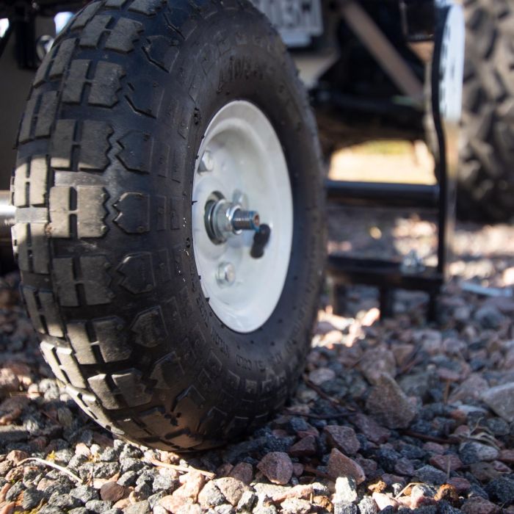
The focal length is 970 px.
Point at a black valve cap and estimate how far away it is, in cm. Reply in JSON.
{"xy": [260, 241], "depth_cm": 57.4}
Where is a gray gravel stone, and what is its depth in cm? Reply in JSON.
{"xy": [476, 452], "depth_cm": 52.2}
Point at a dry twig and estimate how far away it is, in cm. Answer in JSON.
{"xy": [181, 468], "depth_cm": 49.6}
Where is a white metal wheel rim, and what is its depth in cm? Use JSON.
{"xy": [264, 195], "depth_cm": 59.9}
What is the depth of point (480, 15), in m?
0.89
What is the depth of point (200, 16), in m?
0.49
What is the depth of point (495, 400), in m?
0.56
